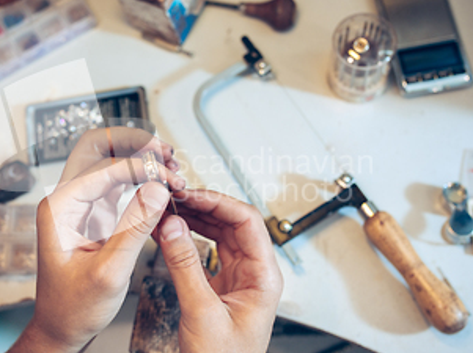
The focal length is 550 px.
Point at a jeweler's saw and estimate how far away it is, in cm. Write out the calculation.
Location: (348, 196)
Edge pixels: (203, 87), (461, 328)
Apparent size = sqrt((461 - 203)**2 + (328 - 87)**2) = 353 px
Actual size ~ 29.2 cm
Depth = focal length * actual size / apparent size = 550 * 29.2 / 353 = 45.5 cm
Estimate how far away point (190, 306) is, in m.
0.39
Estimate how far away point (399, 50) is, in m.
0.52
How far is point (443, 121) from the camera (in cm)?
51.2
